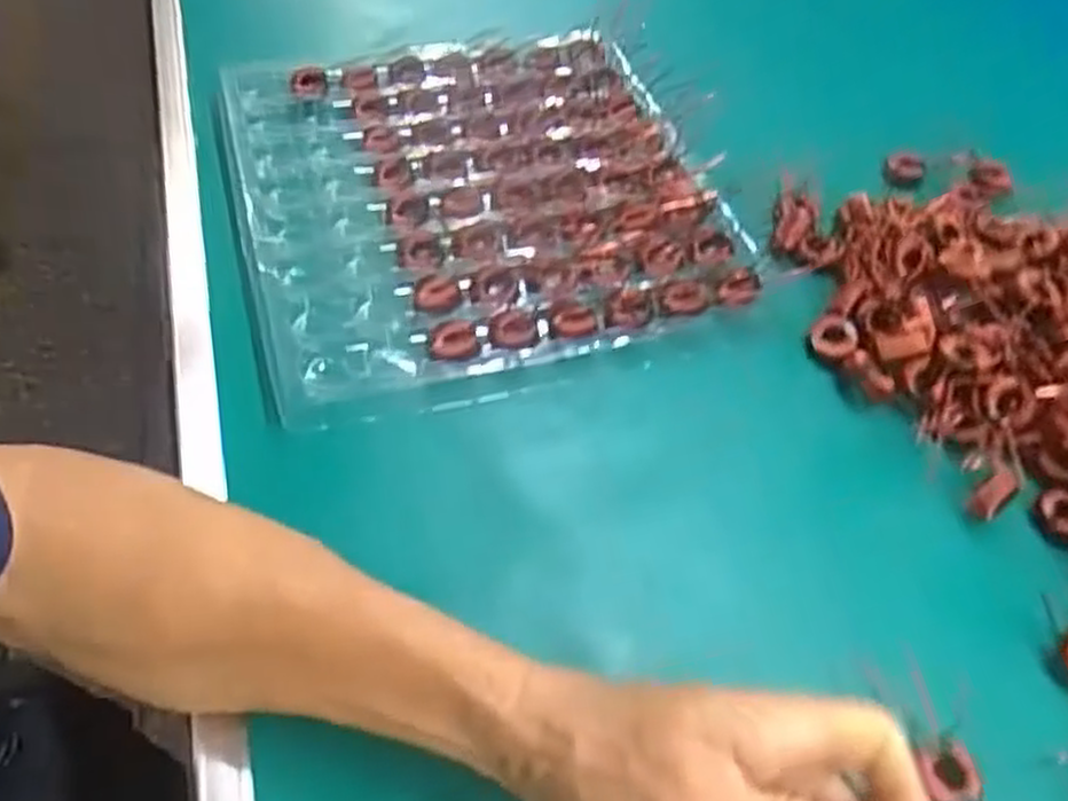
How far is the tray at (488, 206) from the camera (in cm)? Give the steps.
Edge pixels: (250, 315), (747, 233)
Actual size ≈ 31.1 cm
Size in the image = √((747 - 250)² + (315 - 233)²) = 504 px
Focal length ≈ 880 px
Distance = focal length × actual size / size in the image = 880 × 31.1 / 504 = 54.3 cm
